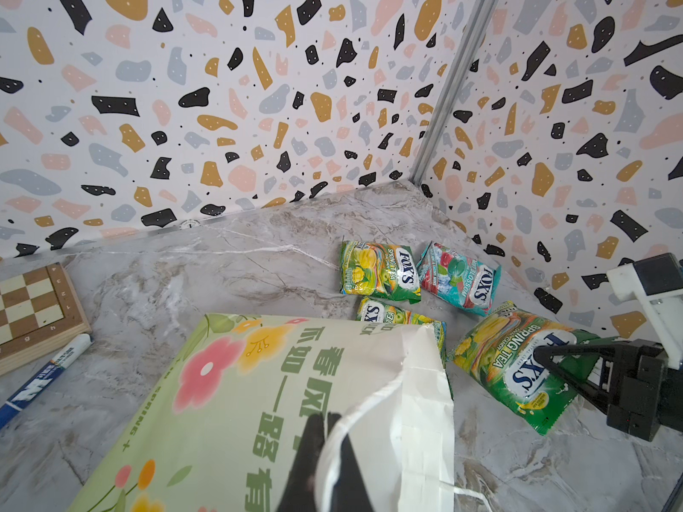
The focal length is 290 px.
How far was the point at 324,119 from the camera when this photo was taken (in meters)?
0.599

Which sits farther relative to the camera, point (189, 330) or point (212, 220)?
point (212, 220)

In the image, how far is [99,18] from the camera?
34.5 centimetres

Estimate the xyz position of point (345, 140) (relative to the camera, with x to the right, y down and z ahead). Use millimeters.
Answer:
(6, -243, 659)

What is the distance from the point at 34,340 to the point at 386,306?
473 mm

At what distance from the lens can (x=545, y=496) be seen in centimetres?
36.6

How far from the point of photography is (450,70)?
2.240 ft

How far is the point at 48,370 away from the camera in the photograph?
1.058 feet

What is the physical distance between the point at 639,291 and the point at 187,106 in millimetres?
602

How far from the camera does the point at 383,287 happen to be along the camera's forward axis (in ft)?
1.644

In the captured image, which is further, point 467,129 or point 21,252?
point 467,129

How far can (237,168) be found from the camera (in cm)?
56.5

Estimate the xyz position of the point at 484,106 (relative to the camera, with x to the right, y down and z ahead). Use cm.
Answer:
(32.0, -31.4, 67.1)

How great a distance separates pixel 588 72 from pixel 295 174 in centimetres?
55.6

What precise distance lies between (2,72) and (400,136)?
27.20 inches

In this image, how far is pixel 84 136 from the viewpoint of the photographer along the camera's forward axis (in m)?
0.405

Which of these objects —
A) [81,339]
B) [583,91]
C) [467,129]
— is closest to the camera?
[81,339]
